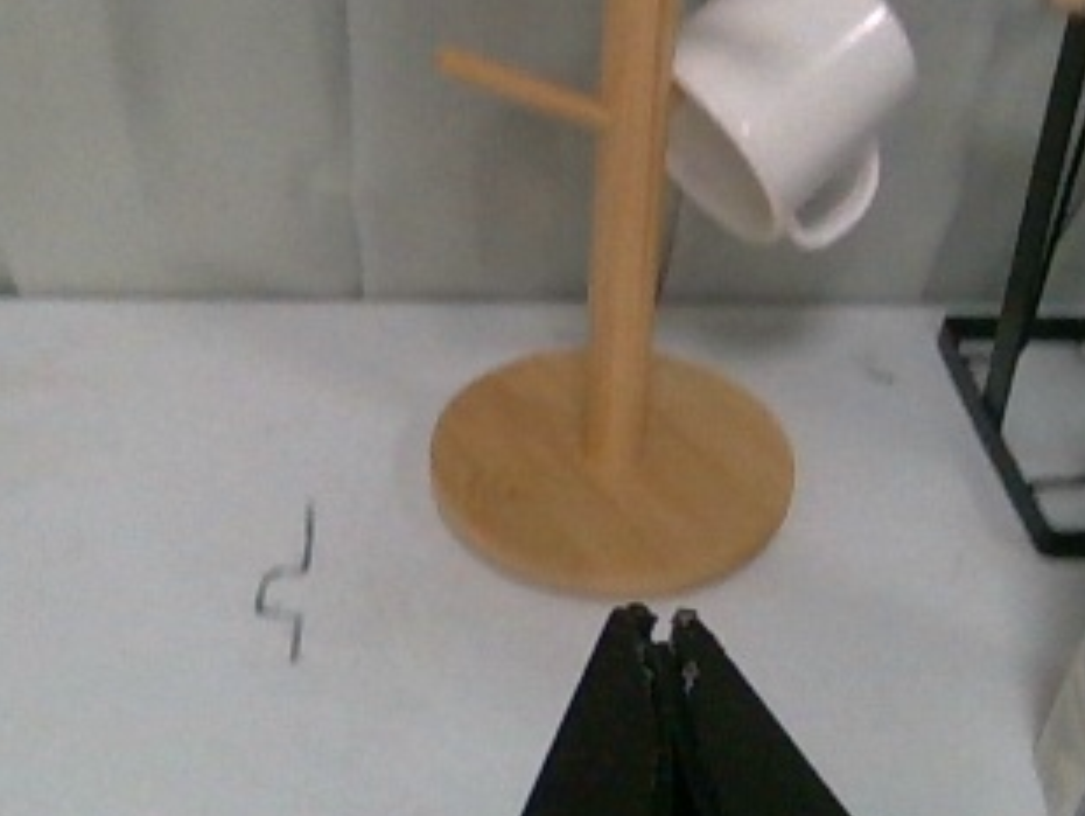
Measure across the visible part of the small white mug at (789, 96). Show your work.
Physical span ≈ 6.7 cm
Edges: (676, 56), (880, 128)
Span in the image = √((880 - 676)² + (128 - 56)²) = 216 px
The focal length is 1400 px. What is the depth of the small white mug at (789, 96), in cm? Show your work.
Depth = focal length · physical span / span in the image = 1400 · 6.7 / 216 = 43.4 cm
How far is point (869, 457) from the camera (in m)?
0.50
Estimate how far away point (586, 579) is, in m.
0.43
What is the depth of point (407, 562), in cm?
45.5
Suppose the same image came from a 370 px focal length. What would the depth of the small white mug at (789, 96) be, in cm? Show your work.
Depth = focal length · physical span / span in the image = 370 · 6.7 / 216 = 11.5 cm
